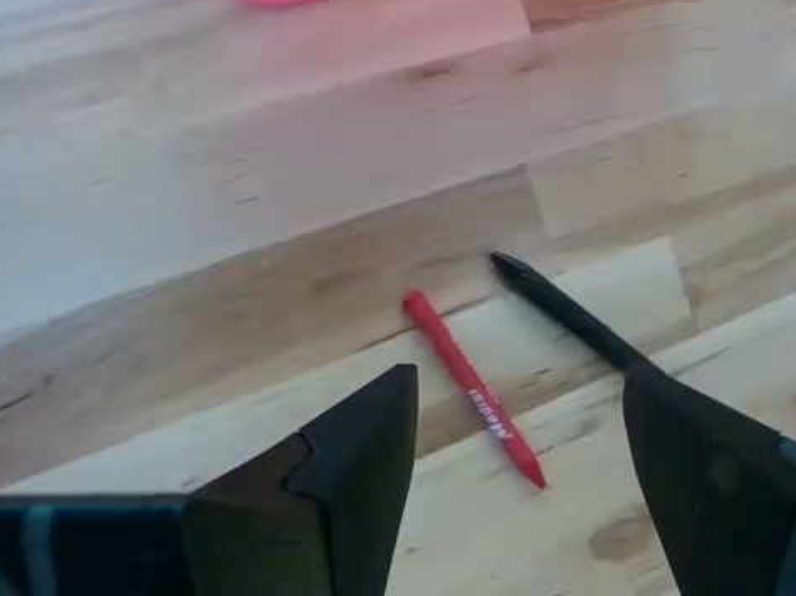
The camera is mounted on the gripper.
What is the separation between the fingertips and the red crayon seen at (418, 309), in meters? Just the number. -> 0.088
